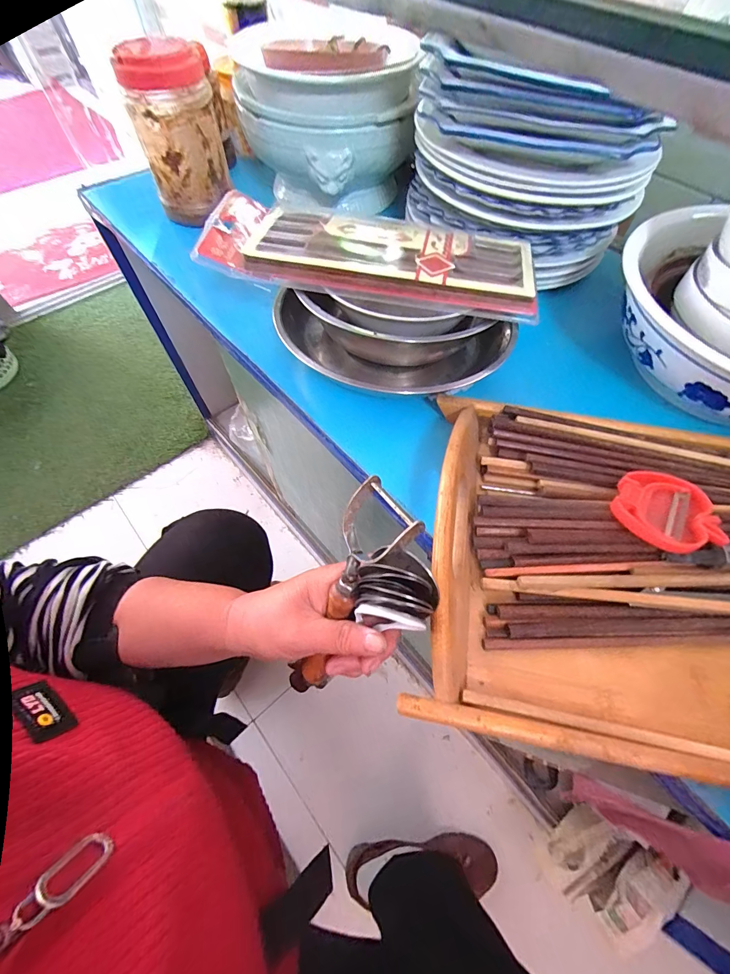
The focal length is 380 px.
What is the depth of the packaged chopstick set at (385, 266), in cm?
34.4
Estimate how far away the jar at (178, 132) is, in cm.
43.5
